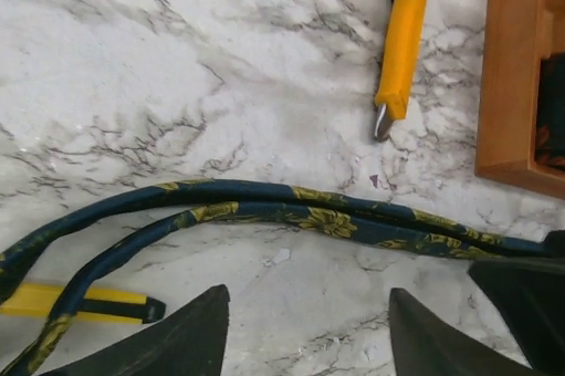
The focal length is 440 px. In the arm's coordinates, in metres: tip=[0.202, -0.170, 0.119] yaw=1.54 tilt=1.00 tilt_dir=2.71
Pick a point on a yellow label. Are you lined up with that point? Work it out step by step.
Yellow label: at (118, 295)
Spot straight below the gripper: (211, 277)
Offset right in the picture ≈ -0.048 m
Offset up in the picture ≈ -0.006 m
Picture right, in the arm's axes = (cos(yaw), sin(yaw)) = (cos(1.54), sin(1.54)) = (0.031, 1.000)
Picture up, in the arm's axes = (-sin(yaw), cos(yaw)) = (-1.000, 0.031)
Move = offset right * picture right + offset up * picture up = -0.048 * (0.031, 1.000) + (-0.006) * (-1.000, 0.031) = (0.005, -0.048) m
Goal = tip + move = (0.202, -0.170) + (0.005, -0.048) = (0.207, -0.218) m
Length of the move = sqrt(0.005^2 + (-0.048)^2) = 0.048 m
Lined up (within 0.02 m)? 0.048 >= 0.02, so no
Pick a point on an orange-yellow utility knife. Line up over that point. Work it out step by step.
Orange-yellow utility knife: at (401, 38)
Spot straight below the gripper: (211, 277)
Offset right in the picture ≈ 0.120 m
Offset up in the picture ≈ 0.157 m
Picture right, in the arm's axes = (cos(yaw), sin(yaw)) = (cos(1.54), sin(1.54)) = (0.031, 1.000)
Picture up, in the arm's axes = (-sin(yaw), cos(yaw)) = (-1.000, 0.031)
Move = offset right * picture right + offset up * picture up = 0.120 * (0.031, 1.000) + 0.157 * (-1.000, 0.031) = (-0.153, 0.125) m
Goal = tip + move = (0.202, -0.170) + (-0.153, 0.125) = (0.049, -0.045) m
Length of the move = sqrt((-0.153)^2 + 0.125^2) = 0.198 m
Lined up before the move (within 0.02 m)? 0.198 >= 0.02, so no
